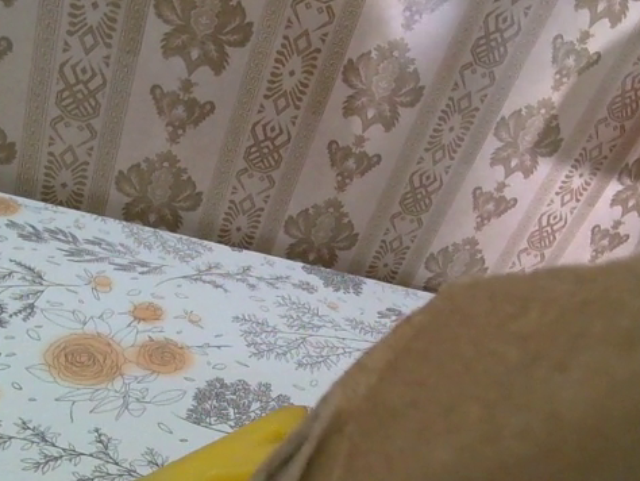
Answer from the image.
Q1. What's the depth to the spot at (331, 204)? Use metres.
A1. 0.453 metres

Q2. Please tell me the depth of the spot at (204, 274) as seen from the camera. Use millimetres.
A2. 385 millimetres

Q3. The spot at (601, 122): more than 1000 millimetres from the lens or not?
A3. nope

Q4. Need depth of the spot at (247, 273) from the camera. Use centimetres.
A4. 40.9 centimetres

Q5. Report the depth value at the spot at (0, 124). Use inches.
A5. 14.8 inches

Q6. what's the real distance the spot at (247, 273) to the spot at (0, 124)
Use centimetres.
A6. 21.0 centimetres

